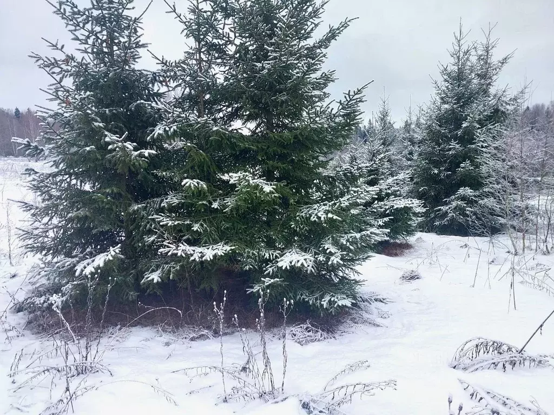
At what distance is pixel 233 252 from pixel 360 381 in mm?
2278

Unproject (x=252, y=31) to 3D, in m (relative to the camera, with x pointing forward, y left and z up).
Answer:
(4.77, 0.38, 2.77)

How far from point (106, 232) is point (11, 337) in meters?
1.89

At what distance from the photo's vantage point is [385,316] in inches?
205

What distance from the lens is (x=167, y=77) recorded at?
17.1 ft

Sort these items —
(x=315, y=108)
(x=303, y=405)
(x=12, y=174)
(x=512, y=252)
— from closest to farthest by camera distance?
(x=303, y=405) → (x=315, y=108) → (x=512, y=252) → (x=12, y=174)

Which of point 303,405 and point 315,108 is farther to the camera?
point 315,108

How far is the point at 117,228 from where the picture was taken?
508cm

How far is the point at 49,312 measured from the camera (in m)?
4.88

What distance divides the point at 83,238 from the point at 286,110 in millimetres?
3991

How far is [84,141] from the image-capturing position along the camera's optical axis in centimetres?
456

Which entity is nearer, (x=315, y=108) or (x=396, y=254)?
(x=315, y=108)

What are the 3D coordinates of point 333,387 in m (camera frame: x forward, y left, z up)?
(3.14, -0.58, -1.86)

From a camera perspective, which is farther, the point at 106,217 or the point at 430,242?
the point at 430,242

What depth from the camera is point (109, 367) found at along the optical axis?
3.48m

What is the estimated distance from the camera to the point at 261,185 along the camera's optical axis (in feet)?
13.8

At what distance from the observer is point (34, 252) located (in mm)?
5395

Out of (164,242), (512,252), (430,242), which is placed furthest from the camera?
(430,242)

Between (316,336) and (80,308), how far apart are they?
379 centimetres

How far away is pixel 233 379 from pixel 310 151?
3.46m

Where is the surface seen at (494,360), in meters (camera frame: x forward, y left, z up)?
(3.18, -2.28, -1.60)

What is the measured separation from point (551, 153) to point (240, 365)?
13.1 meters

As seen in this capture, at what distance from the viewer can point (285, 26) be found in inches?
180
